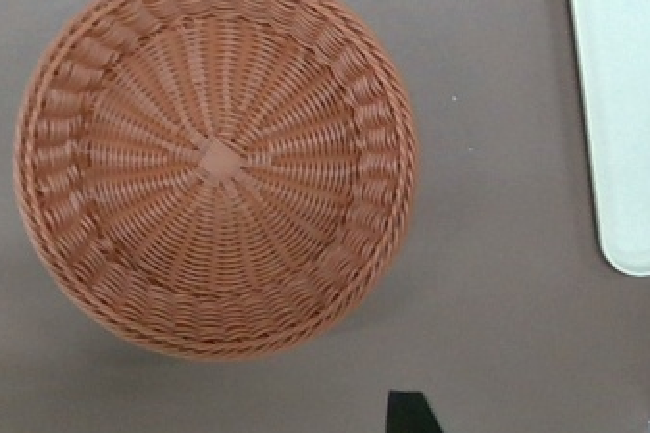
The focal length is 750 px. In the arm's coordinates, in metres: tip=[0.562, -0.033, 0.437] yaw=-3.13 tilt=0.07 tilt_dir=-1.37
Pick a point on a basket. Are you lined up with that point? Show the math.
Basket: at (216, 158)
Spot straight below the gripper: (217, 180)
Gap right in the image ≈ -0.001 m
Gap up in the image ≈ 0.017 m
Image right, in the arm's axes = (cos(yaw), sin(yaw)) = (cos(-3.13), sin(-3.13)) = (-1.000, -0.012)
Image up, in the arm's axes = (-sin(yaw), cos(yaw)) = (0.012, -1.000)
Move = gap right * image right + gap up * image up = -0.001 * (-1.000, -0.012) + 0.017 * (0.012, -1.000) = (0.001, -0.017) m
Target = tip + move = (0.562, -0.033) + (0.001, -0.017) = (0.563, -0.050) m
Distance to move = sqrt(0.001^2 + (-0.017)^2) = 0.017 m
Lined up (within 0.02 m)? 0.017 < 0.02, so yes
